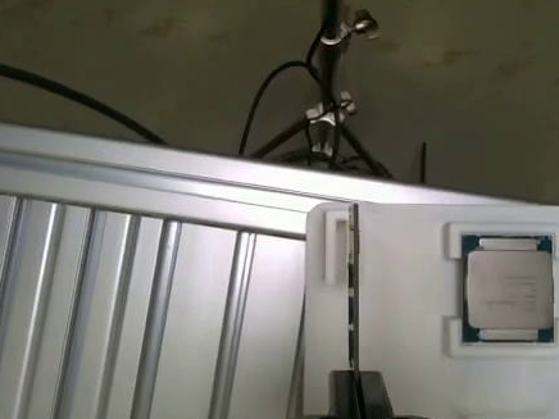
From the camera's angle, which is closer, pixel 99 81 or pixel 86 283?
pixel 86 283

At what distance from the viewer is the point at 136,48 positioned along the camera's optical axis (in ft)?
3.886

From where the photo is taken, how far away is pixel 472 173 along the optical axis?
1104 millimetres

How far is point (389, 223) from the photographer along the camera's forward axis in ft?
0.847

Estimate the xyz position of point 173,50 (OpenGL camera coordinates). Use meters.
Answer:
(-0.243, 0.369, -1.180)

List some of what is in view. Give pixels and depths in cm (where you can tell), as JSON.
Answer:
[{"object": "white tray", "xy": [410, 346], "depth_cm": 25.1}, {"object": "ribbed desk", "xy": [103, 320], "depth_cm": 27.1}, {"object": "CPU", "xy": [507, 285], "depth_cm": 23.9}, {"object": "ram", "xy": [353, 295]}]

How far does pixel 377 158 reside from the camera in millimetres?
1120

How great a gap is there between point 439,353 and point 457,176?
0.924 metres

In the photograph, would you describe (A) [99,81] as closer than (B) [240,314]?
No

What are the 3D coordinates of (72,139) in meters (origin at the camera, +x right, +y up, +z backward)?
(-0.111, 0.038, -0.279)

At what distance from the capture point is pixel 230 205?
27.0 centimetres

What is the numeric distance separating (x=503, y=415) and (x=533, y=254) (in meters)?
0.082

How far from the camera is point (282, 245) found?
0.880 ft

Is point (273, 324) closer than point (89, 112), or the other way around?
point (273, 324)

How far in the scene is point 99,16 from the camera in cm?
119.6

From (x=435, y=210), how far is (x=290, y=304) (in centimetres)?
9.0

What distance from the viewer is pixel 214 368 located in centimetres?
26.6

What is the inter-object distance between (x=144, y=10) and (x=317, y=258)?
1105 millimetres
